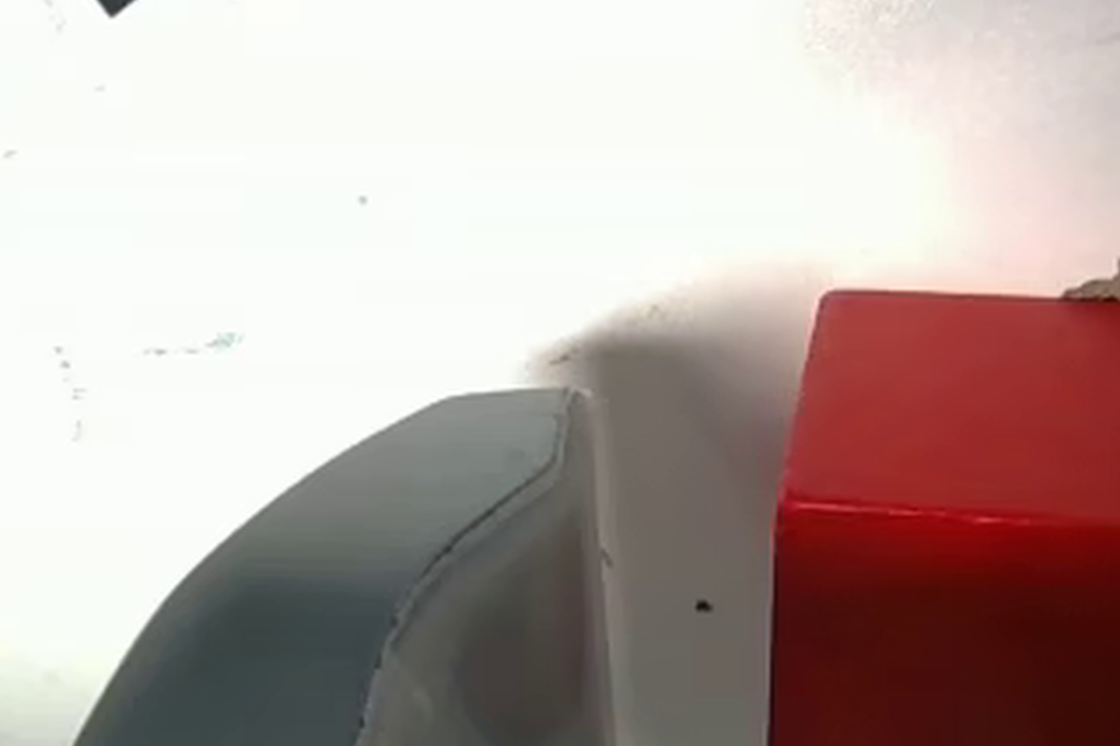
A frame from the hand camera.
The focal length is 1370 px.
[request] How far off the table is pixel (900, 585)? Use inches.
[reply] Its height is 1.6 inches.
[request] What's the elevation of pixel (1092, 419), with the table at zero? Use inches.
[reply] Its height is 0.9 inches.
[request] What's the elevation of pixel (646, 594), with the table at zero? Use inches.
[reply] Its height is 0.0 inches.
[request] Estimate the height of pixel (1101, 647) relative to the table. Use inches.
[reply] Its height is 1.6 inches.
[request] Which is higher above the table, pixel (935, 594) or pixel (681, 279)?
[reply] It's pixel (935, 594).
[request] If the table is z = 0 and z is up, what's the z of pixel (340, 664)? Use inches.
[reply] It's 2.8 inches up.
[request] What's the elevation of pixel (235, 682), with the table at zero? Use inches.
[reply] It's 2.9 inches up.
